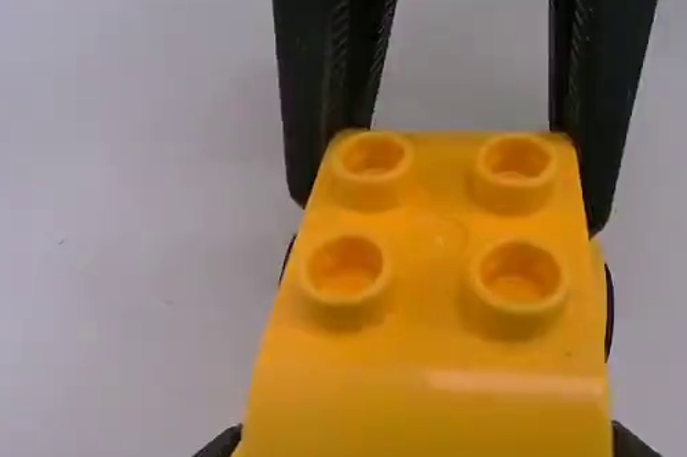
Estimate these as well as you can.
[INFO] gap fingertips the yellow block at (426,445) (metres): 0.048
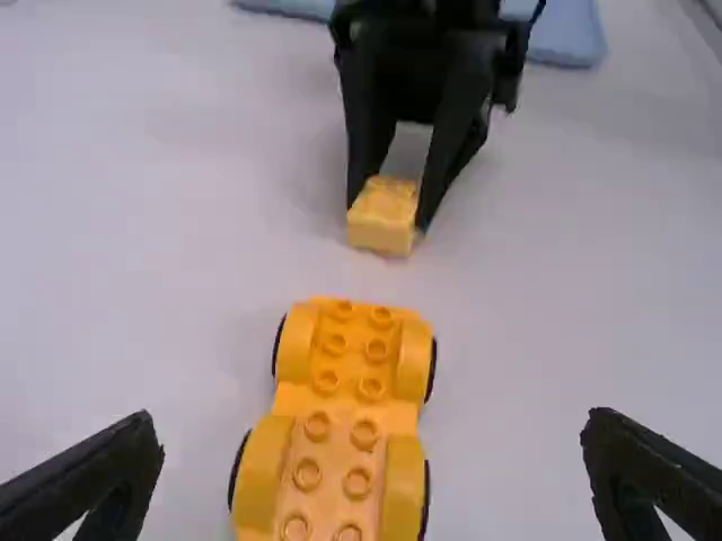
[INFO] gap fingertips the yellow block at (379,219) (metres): 0.136
